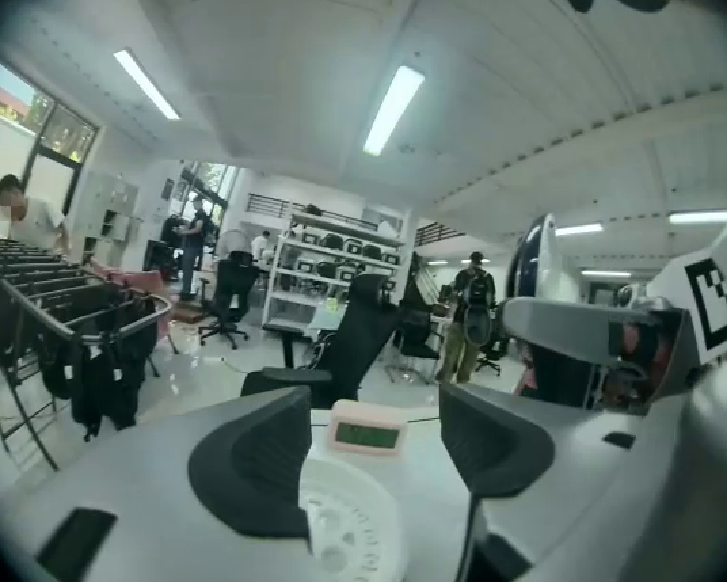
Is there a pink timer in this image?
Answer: yep
